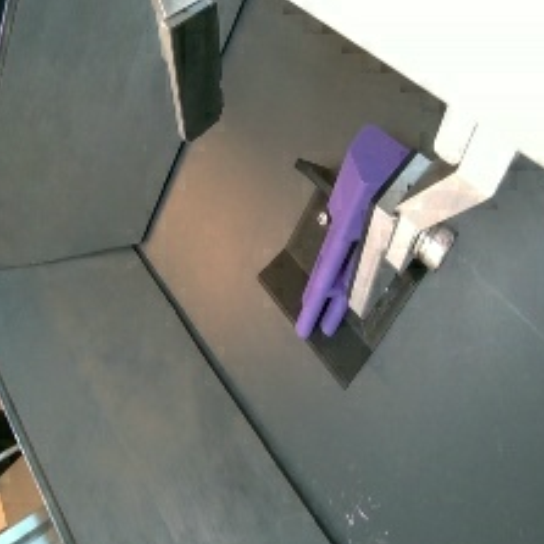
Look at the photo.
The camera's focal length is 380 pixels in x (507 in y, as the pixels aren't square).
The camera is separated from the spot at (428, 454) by 35.7 centimetres.
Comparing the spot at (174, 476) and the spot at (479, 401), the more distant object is the spot at (174, 476).
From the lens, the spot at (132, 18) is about 40.5 centimetres away.
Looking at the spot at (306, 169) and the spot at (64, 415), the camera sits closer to the spot at (306, 169).
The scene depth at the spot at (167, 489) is 41.0 centimetres.
